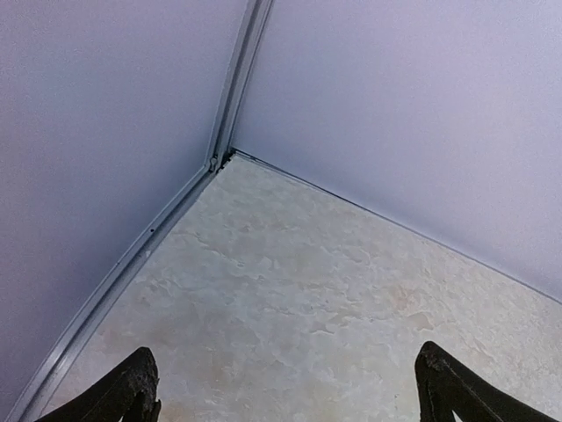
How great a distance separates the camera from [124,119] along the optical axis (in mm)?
236

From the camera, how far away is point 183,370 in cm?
23.3

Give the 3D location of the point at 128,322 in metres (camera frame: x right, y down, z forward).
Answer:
(-0.139, 0.100, 0.247)

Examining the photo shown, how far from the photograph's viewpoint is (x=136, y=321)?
25.1 centimetres

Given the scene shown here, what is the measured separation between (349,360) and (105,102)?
32.4cm

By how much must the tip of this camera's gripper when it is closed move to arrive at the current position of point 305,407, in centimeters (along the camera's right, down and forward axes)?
(1.9, 12.3, 14.4)

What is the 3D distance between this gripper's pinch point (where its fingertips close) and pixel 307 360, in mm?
206

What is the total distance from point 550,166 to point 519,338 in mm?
300

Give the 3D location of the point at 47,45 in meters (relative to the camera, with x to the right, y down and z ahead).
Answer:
(-0.132, -0.094, 0.122)

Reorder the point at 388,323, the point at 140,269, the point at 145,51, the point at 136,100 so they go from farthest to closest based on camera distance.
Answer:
the point at 388,323
the point at 140,269
the point at 136,100
the point at 145,51

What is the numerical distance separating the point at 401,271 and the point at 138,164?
37.1 cm

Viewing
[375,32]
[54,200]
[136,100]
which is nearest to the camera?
[54,200]

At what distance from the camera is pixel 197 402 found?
0.704 ft

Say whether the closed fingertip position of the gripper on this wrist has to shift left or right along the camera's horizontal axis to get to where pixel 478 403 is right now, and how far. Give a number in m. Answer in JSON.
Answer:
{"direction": "right", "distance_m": 0.047}

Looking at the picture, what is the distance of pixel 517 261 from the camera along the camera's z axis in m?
0.516

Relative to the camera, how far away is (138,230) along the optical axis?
1.142 feet

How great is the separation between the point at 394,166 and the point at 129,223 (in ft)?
1.317

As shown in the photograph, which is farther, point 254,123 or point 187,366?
point 254,123

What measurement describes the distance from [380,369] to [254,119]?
41.0 centimetres

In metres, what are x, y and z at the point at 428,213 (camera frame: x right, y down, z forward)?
(0.261, 0.003, 0.514)

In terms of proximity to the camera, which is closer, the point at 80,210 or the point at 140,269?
the point at 80,210

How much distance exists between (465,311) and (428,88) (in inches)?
13.33

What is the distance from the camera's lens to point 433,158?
1.505 feet

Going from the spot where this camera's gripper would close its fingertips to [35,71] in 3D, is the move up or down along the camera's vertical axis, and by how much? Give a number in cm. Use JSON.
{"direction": "up", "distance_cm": 12.9}

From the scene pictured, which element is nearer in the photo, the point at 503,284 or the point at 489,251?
the point at 503,284

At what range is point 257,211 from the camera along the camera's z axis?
1.397ft

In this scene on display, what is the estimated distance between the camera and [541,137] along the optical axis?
14.96 inches
